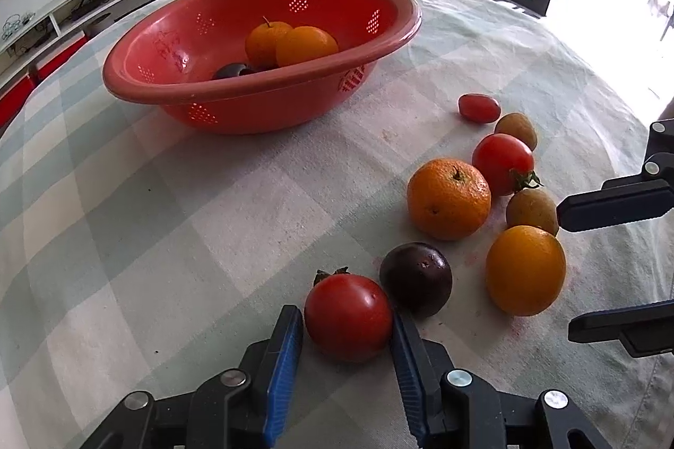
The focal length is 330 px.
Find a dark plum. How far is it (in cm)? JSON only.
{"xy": [416, 278], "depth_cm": 11.5}
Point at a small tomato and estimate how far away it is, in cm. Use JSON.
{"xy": [480, 108], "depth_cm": 17.9}
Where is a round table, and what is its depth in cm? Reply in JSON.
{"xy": [140, 222], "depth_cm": 14.9}
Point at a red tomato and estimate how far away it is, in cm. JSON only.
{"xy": [348, 318], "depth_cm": 10.3}
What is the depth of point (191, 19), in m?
0.197
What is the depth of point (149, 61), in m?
0.171
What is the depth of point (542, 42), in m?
0.259
